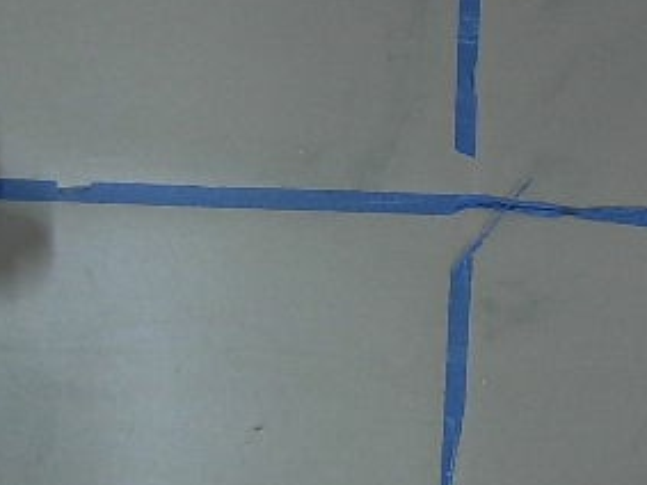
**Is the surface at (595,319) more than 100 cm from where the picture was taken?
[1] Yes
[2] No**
[2]

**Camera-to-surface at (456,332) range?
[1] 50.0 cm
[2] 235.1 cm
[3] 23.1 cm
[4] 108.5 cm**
[1]

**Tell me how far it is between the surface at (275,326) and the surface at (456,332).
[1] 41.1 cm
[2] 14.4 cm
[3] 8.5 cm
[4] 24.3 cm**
[3]

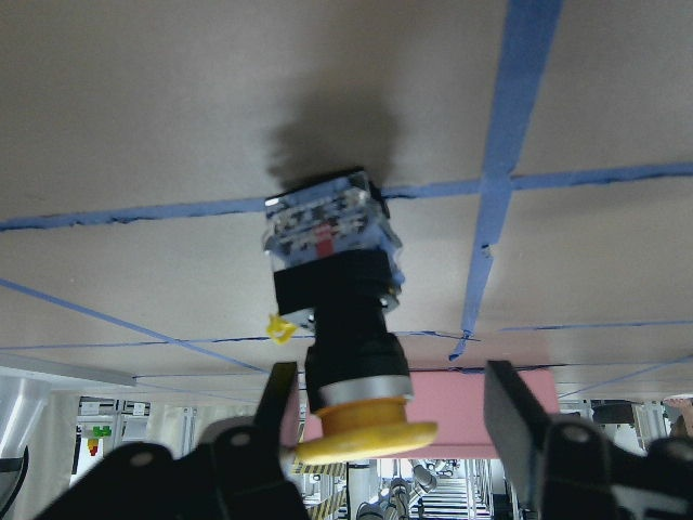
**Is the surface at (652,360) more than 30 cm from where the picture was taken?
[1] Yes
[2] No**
[1]

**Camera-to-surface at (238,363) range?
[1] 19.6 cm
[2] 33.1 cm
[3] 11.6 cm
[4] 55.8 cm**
[4]

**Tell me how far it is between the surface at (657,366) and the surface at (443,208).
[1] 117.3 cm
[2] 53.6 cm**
[2]

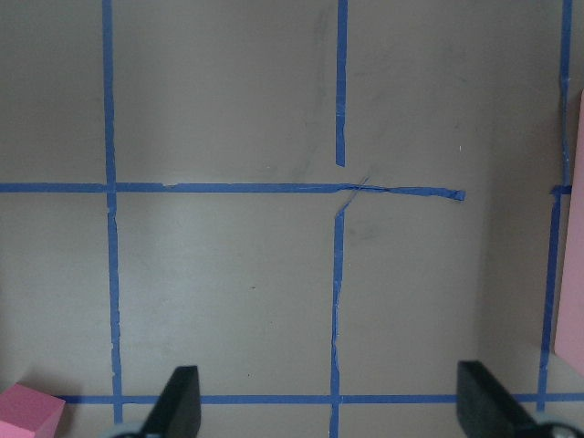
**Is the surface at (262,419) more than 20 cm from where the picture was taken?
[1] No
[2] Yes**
[2]

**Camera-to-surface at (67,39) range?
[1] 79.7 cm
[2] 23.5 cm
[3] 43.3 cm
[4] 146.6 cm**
[3]

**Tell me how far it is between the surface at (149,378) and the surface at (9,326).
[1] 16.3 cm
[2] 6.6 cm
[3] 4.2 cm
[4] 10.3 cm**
[1]

